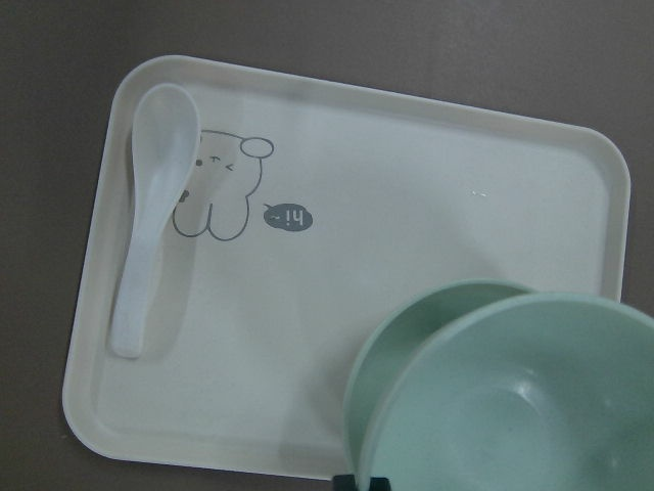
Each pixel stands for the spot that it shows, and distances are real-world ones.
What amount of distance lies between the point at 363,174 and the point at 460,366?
131mm

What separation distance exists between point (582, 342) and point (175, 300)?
20.3 cm

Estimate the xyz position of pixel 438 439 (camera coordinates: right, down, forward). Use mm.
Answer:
(47, 80, 199)

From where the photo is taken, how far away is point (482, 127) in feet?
0.955

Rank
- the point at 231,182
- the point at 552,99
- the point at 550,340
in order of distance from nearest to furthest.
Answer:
the point at 550,340, the point at 231,182, the point at 552,99

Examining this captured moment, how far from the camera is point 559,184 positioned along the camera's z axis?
297 millimetres

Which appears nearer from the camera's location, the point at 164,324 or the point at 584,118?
the point at 164,324

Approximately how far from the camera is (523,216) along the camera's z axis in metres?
0.293

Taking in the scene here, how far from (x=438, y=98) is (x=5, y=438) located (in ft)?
1.024

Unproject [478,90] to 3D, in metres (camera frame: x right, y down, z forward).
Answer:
(0.094, -0.098, 0.296)

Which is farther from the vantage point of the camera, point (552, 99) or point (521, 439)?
point (552, 99)

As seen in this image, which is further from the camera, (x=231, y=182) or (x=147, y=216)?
(x=231, y=182)

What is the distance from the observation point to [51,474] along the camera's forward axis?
0.838ft

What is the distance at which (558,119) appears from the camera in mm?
301

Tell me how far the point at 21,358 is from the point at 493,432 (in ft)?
0.799

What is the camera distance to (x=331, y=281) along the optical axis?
0.911 feet

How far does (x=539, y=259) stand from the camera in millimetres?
292

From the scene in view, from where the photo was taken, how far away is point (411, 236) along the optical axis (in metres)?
0.284

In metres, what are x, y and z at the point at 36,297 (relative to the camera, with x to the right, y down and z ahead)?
(-0.159, 0.027, 0.260)

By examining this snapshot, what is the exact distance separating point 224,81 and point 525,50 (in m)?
0.189

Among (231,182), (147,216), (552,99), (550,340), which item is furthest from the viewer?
(552,99)

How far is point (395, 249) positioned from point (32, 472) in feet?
0.771

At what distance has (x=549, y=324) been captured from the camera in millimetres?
186
